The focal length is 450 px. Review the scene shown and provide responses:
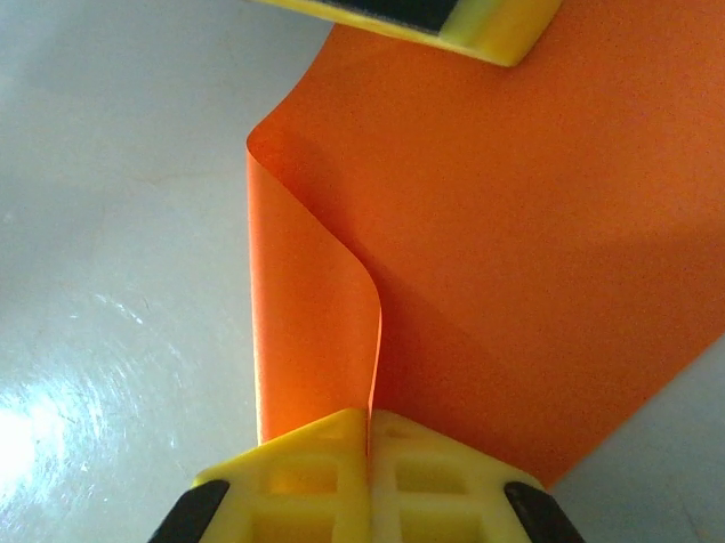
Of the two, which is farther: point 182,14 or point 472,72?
point 182,14

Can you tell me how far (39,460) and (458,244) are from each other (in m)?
0.170

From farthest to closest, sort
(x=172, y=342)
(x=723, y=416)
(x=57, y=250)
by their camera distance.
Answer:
1. (x=57, y=250)
2. (x=172, y=342)
3. (x=723, y=416)

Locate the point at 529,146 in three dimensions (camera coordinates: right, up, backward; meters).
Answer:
(0.032, 0.024, -0.085)

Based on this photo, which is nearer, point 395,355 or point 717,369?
point 717,369

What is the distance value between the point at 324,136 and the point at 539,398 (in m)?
0.073

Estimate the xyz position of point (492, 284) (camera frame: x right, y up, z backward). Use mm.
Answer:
(25, -3, -87)

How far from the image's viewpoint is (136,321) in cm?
13.7

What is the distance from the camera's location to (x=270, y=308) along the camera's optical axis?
110mm

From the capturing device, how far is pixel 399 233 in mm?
97

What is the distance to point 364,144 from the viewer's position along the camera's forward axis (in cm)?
10.1

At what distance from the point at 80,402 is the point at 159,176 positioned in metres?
0.082

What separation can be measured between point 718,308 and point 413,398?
5.5cm

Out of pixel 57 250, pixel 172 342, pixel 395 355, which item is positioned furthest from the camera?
pixel 57 250

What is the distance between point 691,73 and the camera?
0.073m

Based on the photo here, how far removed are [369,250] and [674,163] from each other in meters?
0.058

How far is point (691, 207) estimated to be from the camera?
0.073 metres

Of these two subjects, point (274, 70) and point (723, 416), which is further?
point (274, 70)

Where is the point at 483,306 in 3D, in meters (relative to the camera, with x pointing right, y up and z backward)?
(0.024, -0.007, -0.088)

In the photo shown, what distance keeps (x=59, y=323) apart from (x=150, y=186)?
0.212 feet

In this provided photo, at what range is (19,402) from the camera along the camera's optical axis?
168mm

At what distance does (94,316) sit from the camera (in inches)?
5.81

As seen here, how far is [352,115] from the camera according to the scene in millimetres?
103
